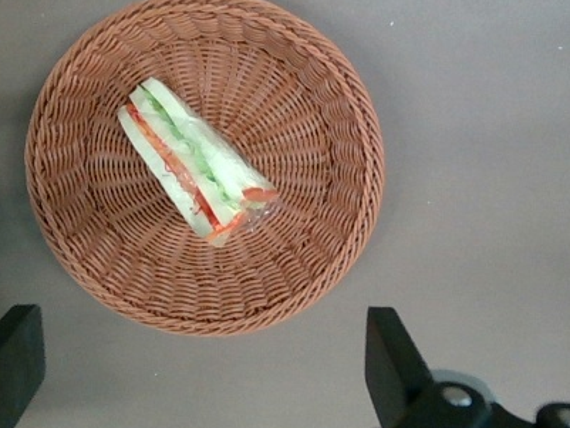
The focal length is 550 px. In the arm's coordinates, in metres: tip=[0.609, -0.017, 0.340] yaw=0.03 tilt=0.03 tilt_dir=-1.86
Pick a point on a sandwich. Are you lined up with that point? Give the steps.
Sandwich: pixel (196, 164)
Going straight down, the gripper lands at: (237, 123)
Gap right in the picture ≈ -0.026 m
Gap up in the picture ≈ -0.011 m
Picture right, in the arm's axes = (cos(yaw), sin(yaw)) = (cos(0.03), sin(0.03)) = (1.000, 0.030)
Picture up, in the arm's axes = (-sin(yaw), cos(yaw)) = (-0.030, 1.000)
Move = gap right * picture right + gap up * picture up = -0.026 * (1.000, 0.030) + (-0.011) * (-0.030, 1.000) = (-0.026, -0.012) m
New position = tip + move = (0.609, -0.017) + (-0.026, -0.012) = (0.583, -0.029) m
Distance to move = sqrt((-0.026)^2 + (-0.012)^2) = 0.029 m
Lined up (within 0.02 m)? 0.029 >= 0.02, so no
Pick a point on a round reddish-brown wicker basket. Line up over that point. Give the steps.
Round reddish-brown wicker basket: pixel (76, 215)
Going straight down, the gripper lands at: (237, 123)
Gap right in the picture ≈ -0.141 m
Gap up in the picture ≈ -0.075 m
Picture right, in the arm's axes = (cos(yaw), sin(yaw)) = (cos(0.03), sin(0.03)) = (1.000, 0.030)
Picture up, in the arm's axes = (-sin(yaw), cos(yaw)) = (-0.030, 1.000)
Move = gap right * picture right + gap up * picture up = -0.141 * (1.000, 0.030) + (-0.075) * (-0.030, 1.000) = (-0.139, -0.079) m
New position = tip + move = (0.609, -0.017) + (-0.139, -0.079) = (0.470, -0.096) m
Distance to move = sqrt((-0.139)^2 + (-0.079)^2) = 0.160 m
Lined up before the move (within 0.02 m)? 0.160 >= 0.02, so no
